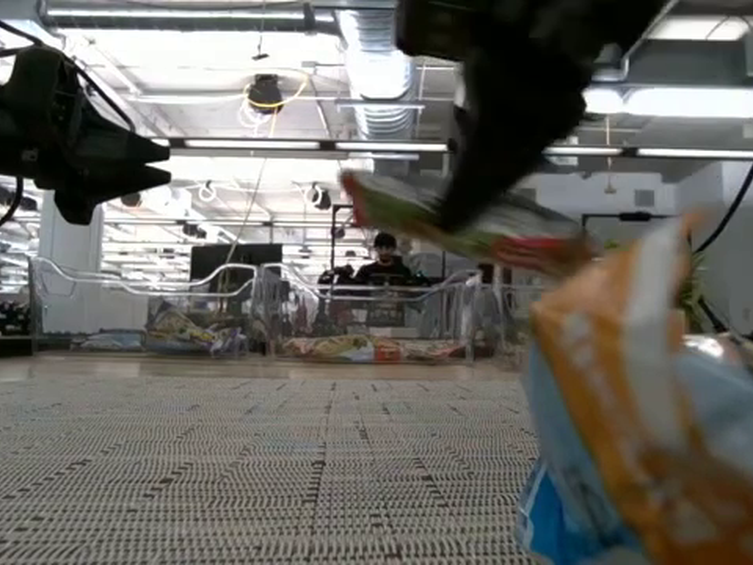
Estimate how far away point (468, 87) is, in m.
0.25
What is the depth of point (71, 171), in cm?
46.6
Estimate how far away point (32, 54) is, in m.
0.36
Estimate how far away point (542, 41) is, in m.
0.22
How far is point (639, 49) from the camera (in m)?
0.19
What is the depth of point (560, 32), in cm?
20.8
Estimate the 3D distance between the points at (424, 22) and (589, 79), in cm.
9.1
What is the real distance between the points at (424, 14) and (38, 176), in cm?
35.6
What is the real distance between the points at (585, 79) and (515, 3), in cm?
5.1
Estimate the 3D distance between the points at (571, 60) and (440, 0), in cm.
7.0
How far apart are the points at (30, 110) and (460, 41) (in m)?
0.29
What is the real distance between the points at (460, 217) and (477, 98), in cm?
5.5
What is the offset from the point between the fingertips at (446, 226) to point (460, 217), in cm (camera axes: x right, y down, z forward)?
0.6, -0.3, -1.0
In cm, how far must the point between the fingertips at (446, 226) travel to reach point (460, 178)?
2.5
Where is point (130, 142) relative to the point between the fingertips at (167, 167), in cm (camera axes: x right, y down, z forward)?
-1.5, -1.3, -3.5
